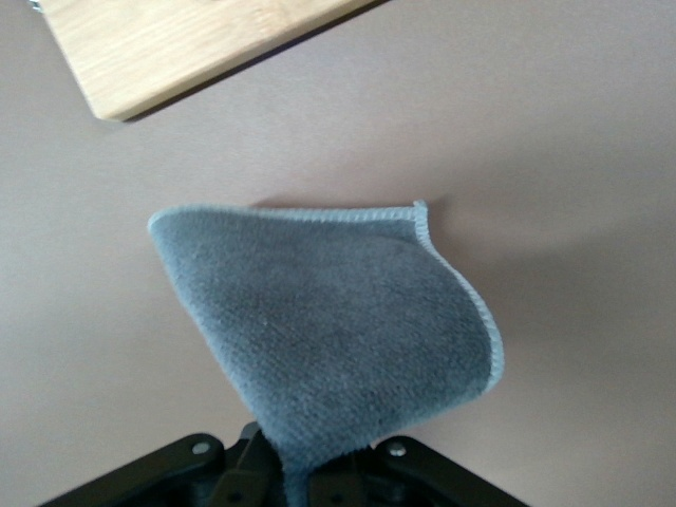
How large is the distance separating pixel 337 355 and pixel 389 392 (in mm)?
18

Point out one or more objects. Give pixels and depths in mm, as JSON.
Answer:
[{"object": "cloth", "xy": [329, 329], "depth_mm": 129}]

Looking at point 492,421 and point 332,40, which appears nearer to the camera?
point 332,40

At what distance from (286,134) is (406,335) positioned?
0.459 feet

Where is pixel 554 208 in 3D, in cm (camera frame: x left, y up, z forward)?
(-11.3, 2.5, 21.6)

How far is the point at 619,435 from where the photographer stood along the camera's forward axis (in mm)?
241

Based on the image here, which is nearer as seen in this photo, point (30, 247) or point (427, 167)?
point (427, 167)

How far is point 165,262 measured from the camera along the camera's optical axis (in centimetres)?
16.0

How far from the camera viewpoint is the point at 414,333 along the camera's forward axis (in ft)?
0.425

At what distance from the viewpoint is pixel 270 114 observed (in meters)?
0.221

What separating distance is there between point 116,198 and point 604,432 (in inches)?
12.74

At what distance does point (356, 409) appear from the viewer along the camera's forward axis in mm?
110

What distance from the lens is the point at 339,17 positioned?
0.206m

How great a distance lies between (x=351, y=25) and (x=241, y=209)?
11.1cm

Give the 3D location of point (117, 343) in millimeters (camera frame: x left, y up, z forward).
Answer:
(146, -58, 266)

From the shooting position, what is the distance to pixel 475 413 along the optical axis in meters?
0.249

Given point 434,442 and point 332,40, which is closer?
point 332,40

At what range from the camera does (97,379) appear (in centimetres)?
27.4
